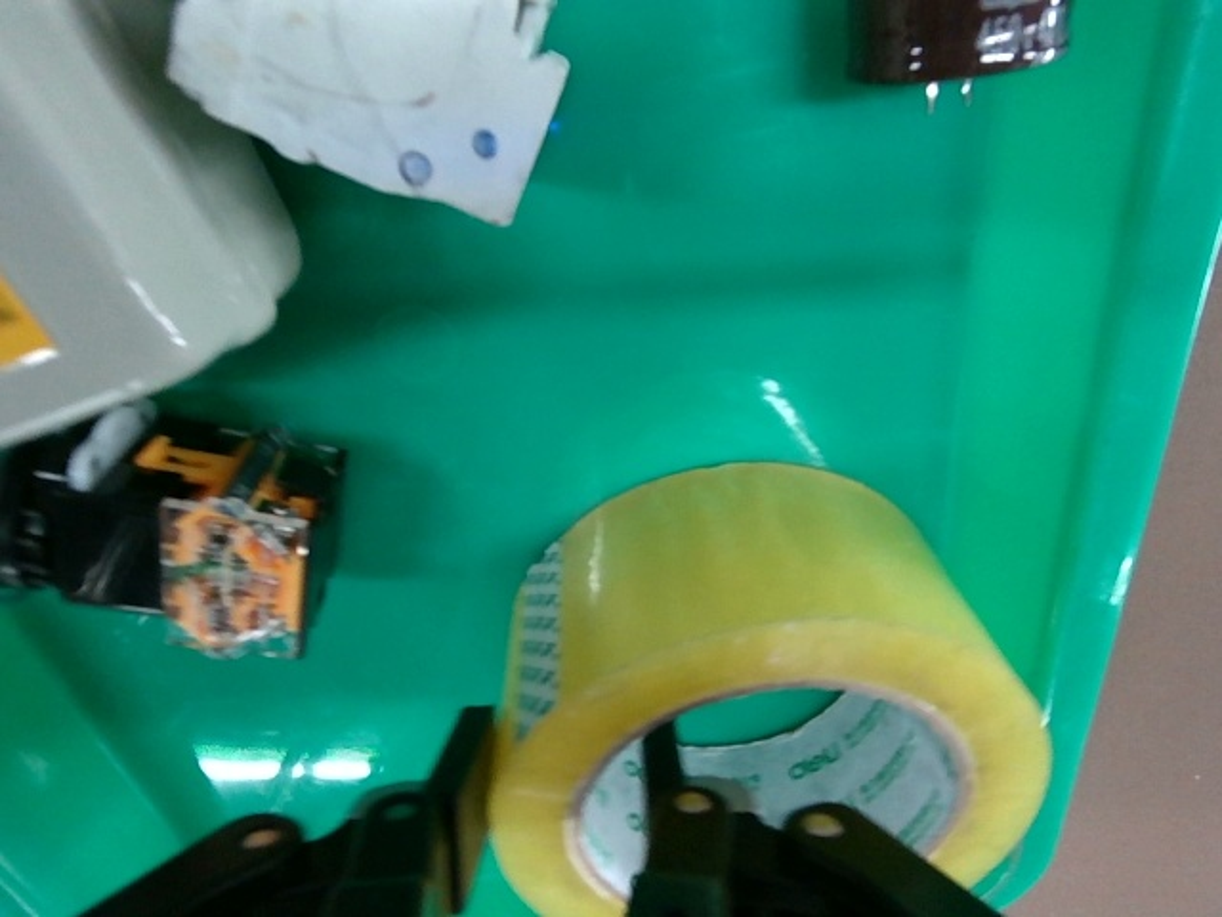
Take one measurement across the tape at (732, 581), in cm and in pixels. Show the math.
Real size ~ 9.0 cm
Edge pixels: (505, 705), (1004, 660)
Size in pixels = sqrt((1004 - 505)**2 + (705 - 660)**2) = 501 px
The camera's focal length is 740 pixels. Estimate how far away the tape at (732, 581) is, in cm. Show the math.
Depth = focal length * real size / size in pixels = 740 * 9.0 / 501 = 13.3 cm
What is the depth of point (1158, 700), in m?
0.21
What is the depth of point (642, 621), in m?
0.13
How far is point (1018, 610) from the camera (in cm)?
17.1
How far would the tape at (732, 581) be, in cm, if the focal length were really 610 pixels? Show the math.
Depth = focal length * real size / size in pixels = 610 * 9.0 / 501 = 11.0 cm
